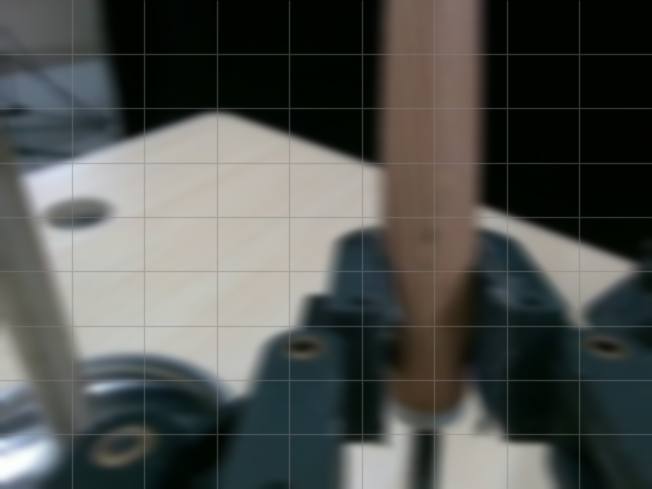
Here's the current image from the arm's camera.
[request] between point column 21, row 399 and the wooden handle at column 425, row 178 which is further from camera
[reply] Farther: point column 21, row 399
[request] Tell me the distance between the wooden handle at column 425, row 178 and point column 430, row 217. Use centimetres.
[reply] About 0.7 centimetres apart.
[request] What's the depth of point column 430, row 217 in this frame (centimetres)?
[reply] Roughly 9.0 centimetres from the viewpoint.
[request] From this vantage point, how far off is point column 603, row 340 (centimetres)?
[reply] Approximately 7.0 centimetres.
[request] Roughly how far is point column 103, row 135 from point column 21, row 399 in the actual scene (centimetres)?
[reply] approx 172.7 centimetres
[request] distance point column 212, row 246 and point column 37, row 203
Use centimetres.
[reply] 15.5 centimetres
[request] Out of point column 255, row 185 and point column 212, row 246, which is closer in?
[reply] Closer: point column 212, row 246
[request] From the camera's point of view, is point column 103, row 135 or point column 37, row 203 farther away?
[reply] Point column 103, row 135.
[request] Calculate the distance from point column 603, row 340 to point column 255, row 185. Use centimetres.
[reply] Best guess: 45.5 centimetres.
